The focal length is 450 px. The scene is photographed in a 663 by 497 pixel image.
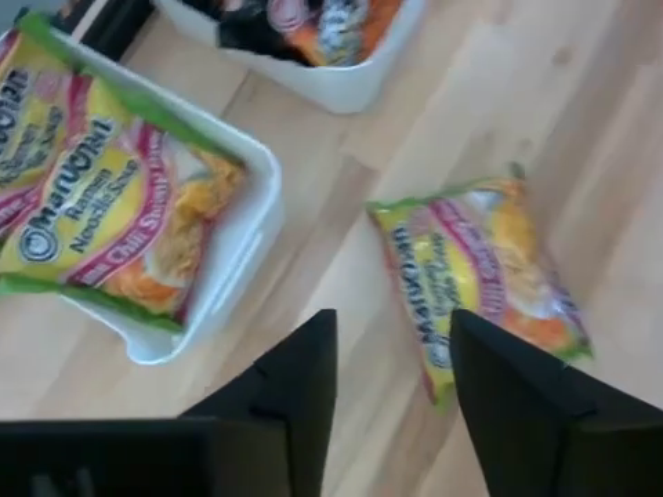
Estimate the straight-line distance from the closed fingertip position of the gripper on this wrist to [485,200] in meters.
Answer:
0.208

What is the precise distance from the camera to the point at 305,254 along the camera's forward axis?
1.086 ft

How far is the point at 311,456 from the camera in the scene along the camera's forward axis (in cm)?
7.5

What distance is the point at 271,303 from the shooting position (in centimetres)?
32.7

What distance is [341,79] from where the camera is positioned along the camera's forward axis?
0.922 feet

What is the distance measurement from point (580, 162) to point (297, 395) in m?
0.336

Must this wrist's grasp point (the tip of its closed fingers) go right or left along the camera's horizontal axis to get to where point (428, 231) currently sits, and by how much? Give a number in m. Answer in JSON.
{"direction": "right", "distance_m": 0.050}

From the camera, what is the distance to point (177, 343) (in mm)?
314

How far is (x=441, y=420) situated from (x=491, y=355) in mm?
254

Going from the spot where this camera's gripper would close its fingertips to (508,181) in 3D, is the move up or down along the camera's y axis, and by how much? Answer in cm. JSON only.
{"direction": "up", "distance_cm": 6.5}

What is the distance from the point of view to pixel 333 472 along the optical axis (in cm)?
30.8

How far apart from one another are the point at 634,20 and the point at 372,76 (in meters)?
0.227

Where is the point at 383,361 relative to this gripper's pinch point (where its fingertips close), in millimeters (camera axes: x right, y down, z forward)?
(22, 60, 207)

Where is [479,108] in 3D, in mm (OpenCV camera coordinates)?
(114, -108, 338)

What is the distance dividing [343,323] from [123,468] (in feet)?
0.948

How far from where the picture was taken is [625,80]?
33.3 centimetres

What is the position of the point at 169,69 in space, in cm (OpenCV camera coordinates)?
(-12.8, -14.1, 35.8)

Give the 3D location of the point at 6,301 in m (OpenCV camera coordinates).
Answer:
(-0.240, 0.039, 0.339)

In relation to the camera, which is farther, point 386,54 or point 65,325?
point 65,325

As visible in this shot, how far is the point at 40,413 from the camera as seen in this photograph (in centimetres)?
32.7

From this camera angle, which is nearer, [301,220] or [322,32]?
[322,32]

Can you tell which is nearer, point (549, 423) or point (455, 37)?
point (549, 423)

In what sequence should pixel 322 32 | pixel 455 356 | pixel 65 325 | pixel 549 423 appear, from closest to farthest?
pixel 549 423
pixel 455 356
pixel 322 32
pixel 65 325

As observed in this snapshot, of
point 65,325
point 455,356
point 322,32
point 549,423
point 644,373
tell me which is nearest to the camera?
point 549,423

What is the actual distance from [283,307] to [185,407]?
9.9 cm

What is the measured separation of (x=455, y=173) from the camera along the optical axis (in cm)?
33.2

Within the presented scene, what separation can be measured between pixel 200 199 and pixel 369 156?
0.129 m
